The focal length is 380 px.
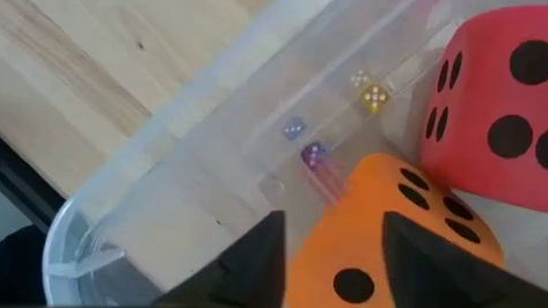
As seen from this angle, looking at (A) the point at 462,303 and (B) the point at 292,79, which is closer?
(A) the point at 462,303

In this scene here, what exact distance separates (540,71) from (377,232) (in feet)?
0.29

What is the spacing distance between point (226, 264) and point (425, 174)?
15.3 centimetres

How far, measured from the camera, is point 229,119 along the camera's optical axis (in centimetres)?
25.3

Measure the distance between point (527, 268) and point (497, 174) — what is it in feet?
0.39

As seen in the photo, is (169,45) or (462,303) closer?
(462,303)

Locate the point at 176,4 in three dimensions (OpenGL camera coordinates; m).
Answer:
(-0.063, 0.098, -0.253)

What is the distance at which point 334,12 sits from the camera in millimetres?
231

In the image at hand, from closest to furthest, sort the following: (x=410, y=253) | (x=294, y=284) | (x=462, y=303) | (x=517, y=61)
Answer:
(x=462, y=303) → (x=410, y=253) → (x=517, y=61) → (x=294, y=284)

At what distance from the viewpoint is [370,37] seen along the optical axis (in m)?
0.23

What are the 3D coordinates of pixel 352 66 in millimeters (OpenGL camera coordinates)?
(49, 54, -232)

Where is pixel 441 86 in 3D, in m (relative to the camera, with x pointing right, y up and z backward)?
(0.087, 0.035, -0.188)

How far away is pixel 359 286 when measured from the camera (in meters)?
0.15

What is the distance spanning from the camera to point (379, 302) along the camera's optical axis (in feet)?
0.50

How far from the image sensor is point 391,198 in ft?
0.50

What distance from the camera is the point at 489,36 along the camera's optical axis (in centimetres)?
14.6

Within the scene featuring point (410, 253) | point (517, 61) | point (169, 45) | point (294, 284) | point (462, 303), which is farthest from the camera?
point (169, 45)

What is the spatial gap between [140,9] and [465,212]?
0.773ft

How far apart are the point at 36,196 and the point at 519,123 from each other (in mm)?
312

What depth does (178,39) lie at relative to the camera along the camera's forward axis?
0.26 meters

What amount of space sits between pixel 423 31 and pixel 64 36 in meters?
0.24

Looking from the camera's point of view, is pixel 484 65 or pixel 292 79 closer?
pixel 484 65

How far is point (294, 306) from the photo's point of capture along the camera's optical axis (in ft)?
0.54
